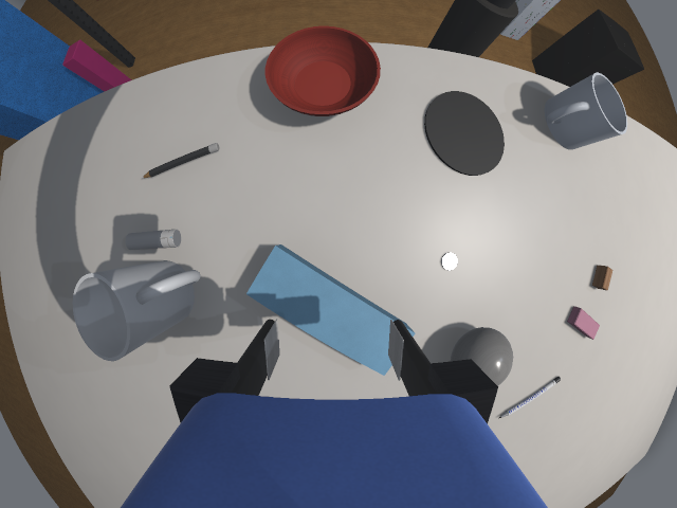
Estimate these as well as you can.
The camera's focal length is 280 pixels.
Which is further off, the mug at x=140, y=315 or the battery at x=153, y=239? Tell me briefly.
My answer is the battery.

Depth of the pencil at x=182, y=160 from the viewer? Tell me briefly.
About 239 mm.

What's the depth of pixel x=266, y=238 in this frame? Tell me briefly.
About 256 mm.

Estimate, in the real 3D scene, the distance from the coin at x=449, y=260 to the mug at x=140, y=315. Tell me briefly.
Around 278 mm, point to point.

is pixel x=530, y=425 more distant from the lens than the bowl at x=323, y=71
Yep

